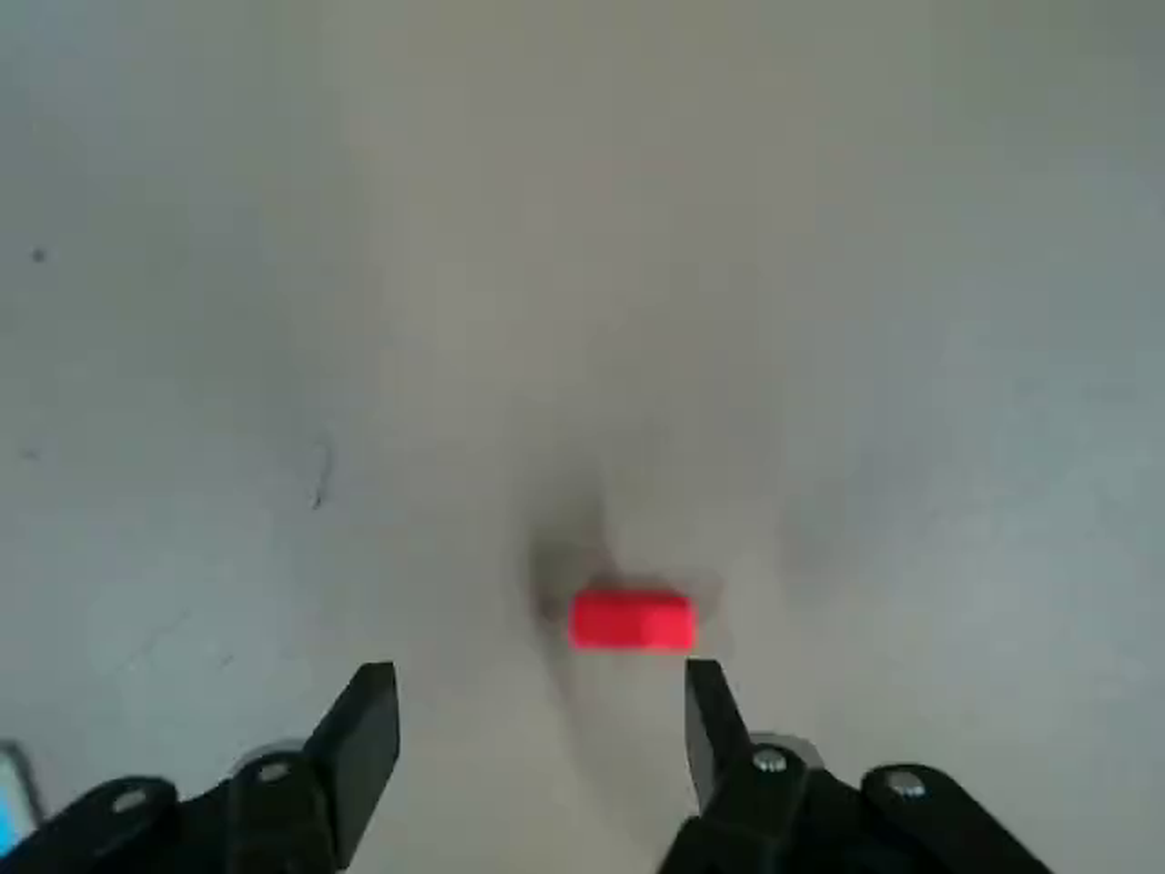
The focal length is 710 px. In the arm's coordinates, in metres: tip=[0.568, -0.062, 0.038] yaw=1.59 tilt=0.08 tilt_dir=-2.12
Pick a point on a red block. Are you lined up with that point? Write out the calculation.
Red block: at (608, 618)
Where the gripper would land: (563, 632)
Error right in the picture: about 0.012 m
Error up in the picture: about 0.008 m
Picture right, in the arm's axes = (cos(yaw), sin(yaw)) = (cos(1.59), sin(1.59)) = (-0.019, 1.000)
Picture up, in the arm's axes = (-sin(yaw), cos(yaw)) = (-1.000, -0.019)
Move = error right * picture right + error up * picture up = 0.012 * (-0.019, 1.000) + 0.008 * (-1.000, -0.019) = (-0.008, 0.012) m
New position = tip + move = (0.568, -0.062) + (-0.008, 0.012) = (0.560, -0.050) m
Length of the move = sqrt((-0.008)^2 + 0.012^2) = 0.014 m
Lined up (within 0.02 m)? 0.014 < 0.02, so yes
